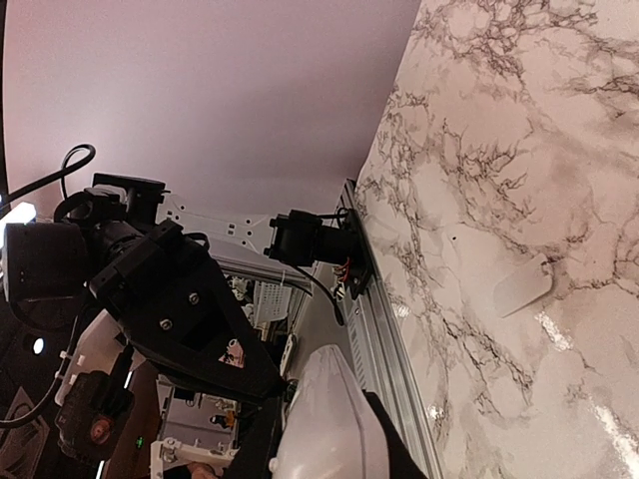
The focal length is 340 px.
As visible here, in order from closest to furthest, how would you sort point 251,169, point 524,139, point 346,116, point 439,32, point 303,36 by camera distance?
point 524,139
point 439,32
point 303,36
point 346,116
point 251,169

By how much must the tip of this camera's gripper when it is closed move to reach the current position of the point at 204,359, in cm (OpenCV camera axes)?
(-5.4, 0.8, 5.9)

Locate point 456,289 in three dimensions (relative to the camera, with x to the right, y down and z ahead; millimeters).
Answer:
(131, 48, 290)

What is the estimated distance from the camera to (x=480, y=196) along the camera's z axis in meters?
0.282

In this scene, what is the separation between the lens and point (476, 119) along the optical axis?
305 millimetres

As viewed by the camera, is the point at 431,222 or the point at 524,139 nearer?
the point at 524,139

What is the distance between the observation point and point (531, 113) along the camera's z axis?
0.737ft

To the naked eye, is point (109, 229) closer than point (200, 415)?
Yes

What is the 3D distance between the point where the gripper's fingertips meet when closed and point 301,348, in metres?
0.784

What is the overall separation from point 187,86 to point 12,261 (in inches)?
22.08

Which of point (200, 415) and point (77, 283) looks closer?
point (77, 283)

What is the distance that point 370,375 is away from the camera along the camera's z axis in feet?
1.352

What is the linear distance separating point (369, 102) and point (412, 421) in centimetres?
57.2

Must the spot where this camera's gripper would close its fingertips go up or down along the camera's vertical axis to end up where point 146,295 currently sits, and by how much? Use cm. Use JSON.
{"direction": "up", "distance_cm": 1.9}

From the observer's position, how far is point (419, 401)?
0.299 metres

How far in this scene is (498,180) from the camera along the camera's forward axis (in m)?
0.260

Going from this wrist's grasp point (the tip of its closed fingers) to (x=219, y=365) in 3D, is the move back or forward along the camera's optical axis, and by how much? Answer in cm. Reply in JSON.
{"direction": "forward", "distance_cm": 5.8}

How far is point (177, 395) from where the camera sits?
3.135 m

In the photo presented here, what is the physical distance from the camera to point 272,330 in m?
1.444

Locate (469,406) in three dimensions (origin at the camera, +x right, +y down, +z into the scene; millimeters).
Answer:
(125, 134, 230)

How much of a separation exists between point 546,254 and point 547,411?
103 mm

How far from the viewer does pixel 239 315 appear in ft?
0.555

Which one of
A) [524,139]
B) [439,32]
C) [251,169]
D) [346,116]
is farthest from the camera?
[251,169]

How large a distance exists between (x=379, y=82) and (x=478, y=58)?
13.18 inches

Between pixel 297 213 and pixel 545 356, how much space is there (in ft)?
1.395

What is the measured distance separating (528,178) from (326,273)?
1.828 ft

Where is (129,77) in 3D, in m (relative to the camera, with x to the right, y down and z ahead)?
(-0.377, -0.330, 0.590)
